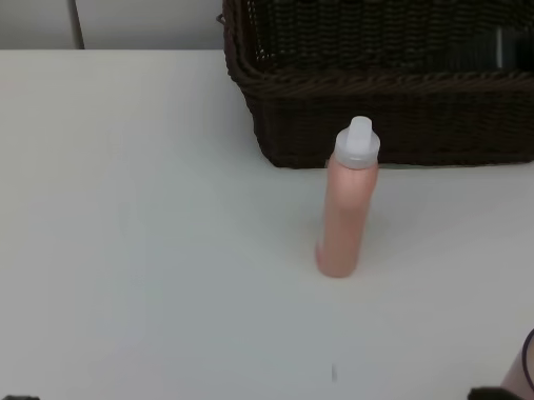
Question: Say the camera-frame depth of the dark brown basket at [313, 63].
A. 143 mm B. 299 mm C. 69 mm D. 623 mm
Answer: D

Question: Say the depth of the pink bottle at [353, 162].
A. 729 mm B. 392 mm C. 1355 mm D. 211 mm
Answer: B

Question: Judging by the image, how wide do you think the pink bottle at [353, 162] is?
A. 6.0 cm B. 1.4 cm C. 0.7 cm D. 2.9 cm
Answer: D

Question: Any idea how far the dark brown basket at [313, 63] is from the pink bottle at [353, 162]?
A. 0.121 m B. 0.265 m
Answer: B

